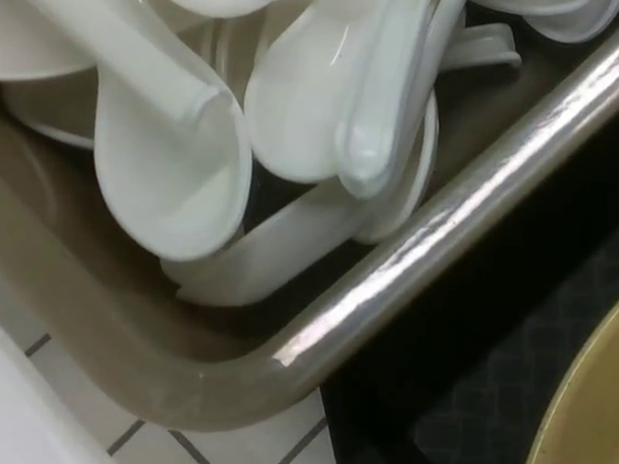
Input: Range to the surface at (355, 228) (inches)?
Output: 10.3
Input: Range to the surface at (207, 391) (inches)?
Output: 8.7
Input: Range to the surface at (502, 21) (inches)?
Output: 12.8
